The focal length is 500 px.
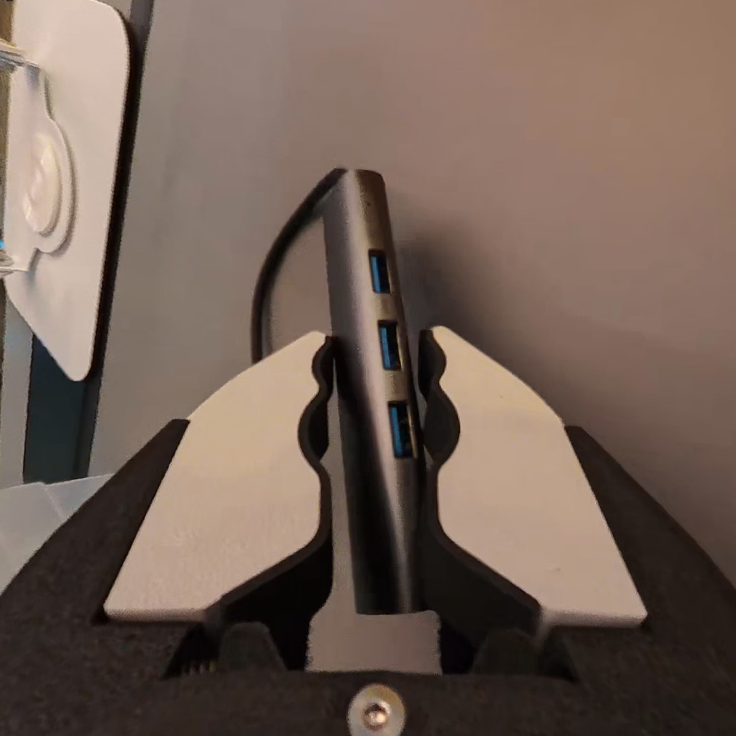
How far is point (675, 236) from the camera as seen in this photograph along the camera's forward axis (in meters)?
0.11

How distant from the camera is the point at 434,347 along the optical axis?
11.8 cm

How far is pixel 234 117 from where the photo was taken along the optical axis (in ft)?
0.69

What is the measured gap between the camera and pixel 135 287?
0.28 metres

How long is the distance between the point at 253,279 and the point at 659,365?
159 mm

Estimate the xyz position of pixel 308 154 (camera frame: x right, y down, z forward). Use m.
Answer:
(-0.022, -0.081, 0.187)

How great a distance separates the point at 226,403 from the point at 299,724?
0.06 metres

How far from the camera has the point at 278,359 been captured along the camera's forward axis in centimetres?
11.2

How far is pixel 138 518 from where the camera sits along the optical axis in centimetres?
7.5

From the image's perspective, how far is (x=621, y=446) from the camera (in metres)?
0.13

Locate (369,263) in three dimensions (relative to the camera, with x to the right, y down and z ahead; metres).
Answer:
(0.001, -0.027, 0.126)

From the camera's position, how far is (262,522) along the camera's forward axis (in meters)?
0.07

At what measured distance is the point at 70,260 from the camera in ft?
1.07

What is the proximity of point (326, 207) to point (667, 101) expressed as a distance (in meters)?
0.09

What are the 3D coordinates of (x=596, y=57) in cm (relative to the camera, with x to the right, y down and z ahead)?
(5.7, -7.7, 12.1)
